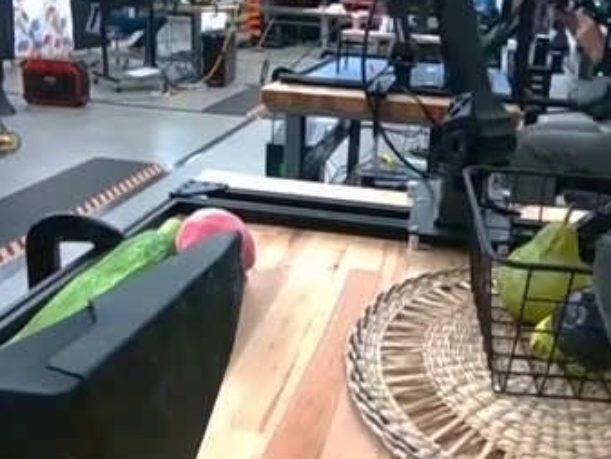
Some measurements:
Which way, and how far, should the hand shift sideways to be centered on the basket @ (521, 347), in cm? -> right: 11.0
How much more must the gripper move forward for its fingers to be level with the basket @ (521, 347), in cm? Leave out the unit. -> 32.0
